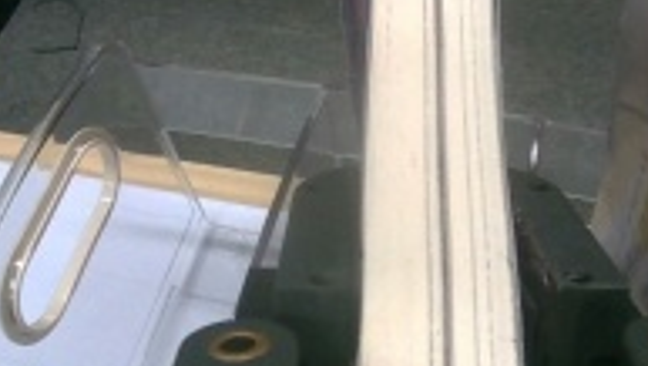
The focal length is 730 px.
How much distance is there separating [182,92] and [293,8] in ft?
3.844

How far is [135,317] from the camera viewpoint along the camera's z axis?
0.365m

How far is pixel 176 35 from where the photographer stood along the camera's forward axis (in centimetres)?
141.8

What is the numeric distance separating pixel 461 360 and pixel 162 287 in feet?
1.054

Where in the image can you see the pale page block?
(438, 193)

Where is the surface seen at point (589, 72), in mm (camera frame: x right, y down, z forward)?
(471, -196, 1271)

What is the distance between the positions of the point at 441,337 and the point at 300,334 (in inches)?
0.59

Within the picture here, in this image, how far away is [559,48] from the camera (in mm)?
1309

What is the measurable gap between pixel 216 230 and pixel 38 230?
147 mm

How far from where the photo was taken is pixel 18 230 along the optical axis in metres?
0.239

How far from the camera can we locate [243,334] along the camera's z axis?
0.072 metres

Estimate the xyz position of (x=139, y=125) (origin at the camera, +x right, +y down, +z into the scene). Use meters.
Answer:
(-0.075, -0.023, 0.302)

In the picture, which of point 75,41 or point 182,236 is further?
point 75,41

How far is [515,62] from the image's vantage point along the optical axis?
51.34 inches

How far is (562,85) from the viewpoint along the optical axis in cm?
126.3

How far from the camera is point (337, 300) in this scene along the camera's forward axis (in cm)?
7.5
